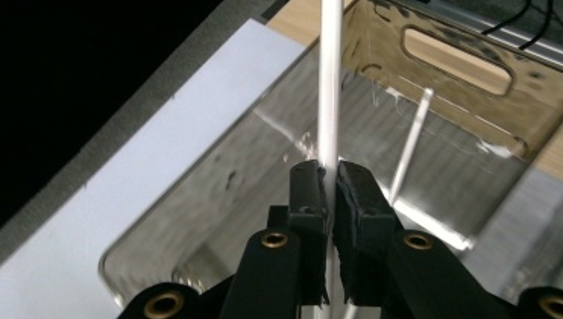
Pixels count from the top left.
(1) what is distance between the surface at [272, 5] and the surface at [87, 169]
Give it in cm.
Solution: ~93.1 cm
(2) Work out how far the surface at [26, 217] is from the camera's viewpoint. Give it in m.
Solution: 1.099 m from the camera.
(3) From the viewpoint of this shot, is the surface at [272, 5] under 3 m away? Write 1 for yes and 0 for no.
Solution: 1
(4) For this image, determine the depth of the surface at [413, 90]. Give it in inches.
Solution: 11.1 in from the camera.
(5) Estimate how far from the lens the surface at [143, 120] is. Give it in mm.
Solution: 1172 mm, roughly.
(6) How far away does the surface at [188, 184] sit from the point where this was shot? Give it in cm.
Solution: Somewhere near 22.7 cm.
